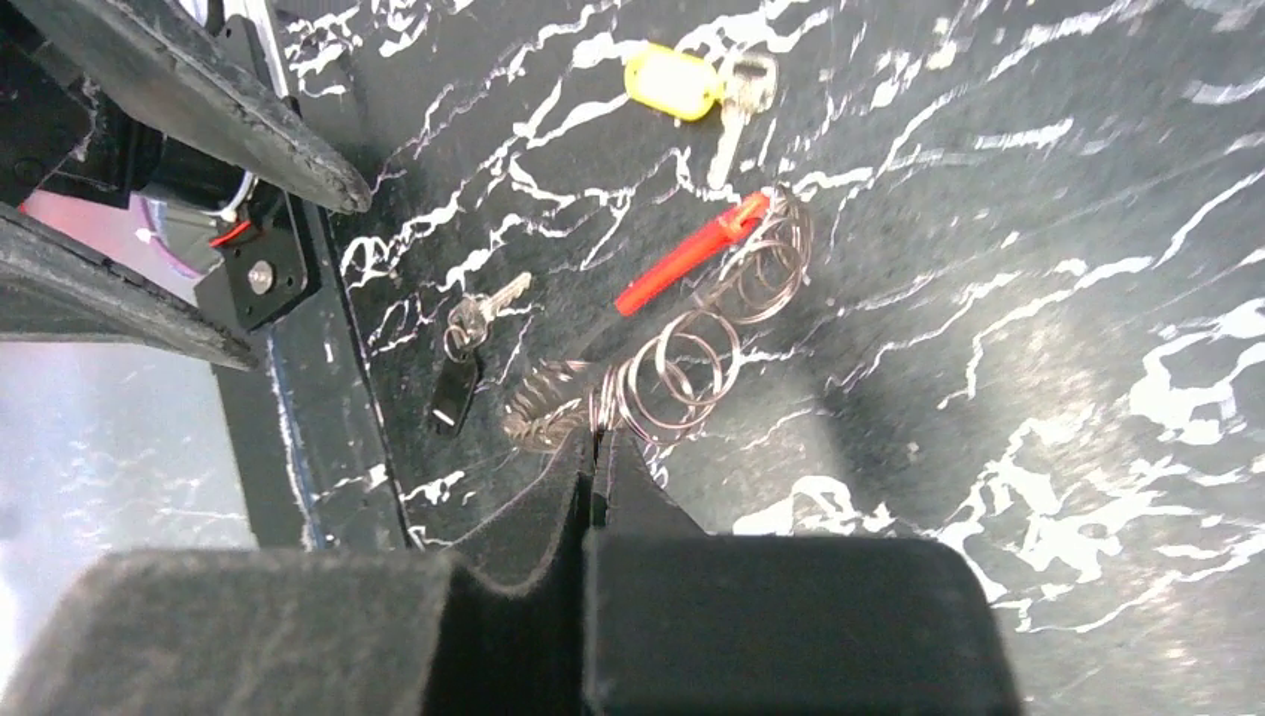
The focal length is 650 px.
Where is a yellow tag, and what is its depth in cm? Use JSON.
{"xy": [673, 82], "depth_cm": 26.5}
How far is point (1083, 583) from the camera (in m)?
0.20
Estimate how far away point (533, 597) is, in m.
0.04
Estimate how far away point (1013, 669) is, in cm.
20.9
